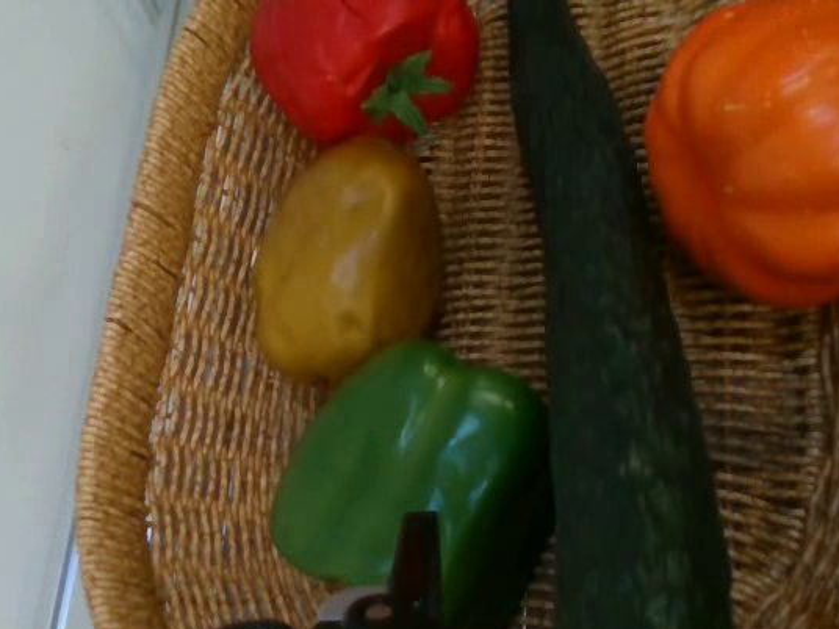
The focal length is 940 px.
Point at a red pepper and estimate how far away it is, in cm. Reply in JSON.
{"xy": [349, 66], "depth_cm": 31.9}
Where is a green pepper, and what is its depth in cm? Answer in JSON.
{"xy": [426, 431], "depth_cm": 25.9}
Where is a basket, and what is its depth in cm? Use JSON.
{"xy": [836, 407], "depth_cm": 26.9}
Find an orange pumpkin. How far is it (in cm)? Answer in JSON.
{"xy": [788, 125], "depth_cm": 22.8}
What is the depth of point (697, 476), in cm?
21.6
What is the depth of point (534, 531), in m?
0.28
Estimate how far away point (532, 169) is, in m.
0.30
